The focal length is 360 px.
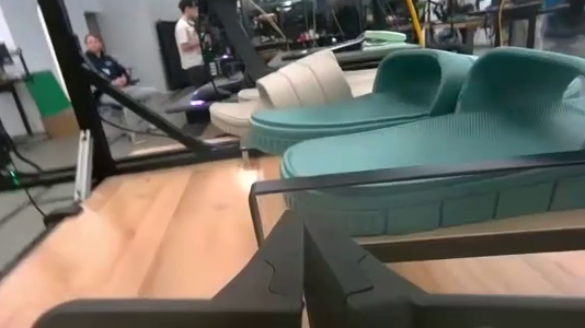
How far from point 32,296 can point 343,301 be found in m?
0.47

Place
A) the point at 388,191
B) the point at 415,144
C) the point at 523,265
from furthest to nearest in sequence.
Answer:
the point at 523,265
the point at 415,144
the point at 388,191

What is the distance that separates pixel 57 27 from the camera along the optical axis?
2.030 feet

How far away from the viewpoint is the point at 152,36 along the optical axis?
536.2cm

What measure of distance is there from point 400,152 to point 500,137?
0.181ft

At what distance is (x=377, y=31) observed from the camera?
3.571 ft

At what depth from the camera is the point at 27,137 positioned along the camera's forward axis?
4526 millimetres

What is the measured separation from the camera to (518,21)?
455.8 centimetres

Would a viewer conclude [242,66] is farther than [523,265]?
Yes

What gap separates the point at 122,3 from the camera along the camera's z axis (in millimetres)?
5131

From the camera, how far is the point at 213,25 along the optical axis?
0.79 metres

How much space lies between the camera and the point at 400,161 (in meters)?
0.18

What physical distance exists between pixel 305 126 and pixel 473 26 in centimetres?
559.1

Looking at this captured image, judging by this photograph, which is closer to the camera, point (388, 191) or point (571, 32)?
point (388, 191)

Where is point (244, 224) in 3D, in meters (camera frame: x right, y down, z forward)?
(-0.067, 0.084, 0.481)

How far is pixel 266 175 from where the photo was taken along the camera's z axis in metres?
0.64

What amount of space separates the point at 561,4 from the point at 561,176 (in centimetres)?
610.6

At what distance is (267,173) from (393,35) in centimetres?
65.9

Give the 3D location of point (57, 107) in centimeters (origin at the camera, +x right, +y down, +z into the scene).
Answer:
(-331.6, -79.6, 469.5)

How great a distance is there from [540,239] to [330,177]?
93mm

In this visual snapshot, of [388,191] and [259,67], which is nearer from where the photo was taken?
[388,191]

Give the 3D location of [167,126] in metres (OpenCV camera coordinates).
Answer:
(-0.265, -0.080, 0.721)

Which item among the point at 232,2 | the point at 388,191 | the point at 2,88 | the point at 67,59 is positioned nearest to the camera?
the point at 388,191
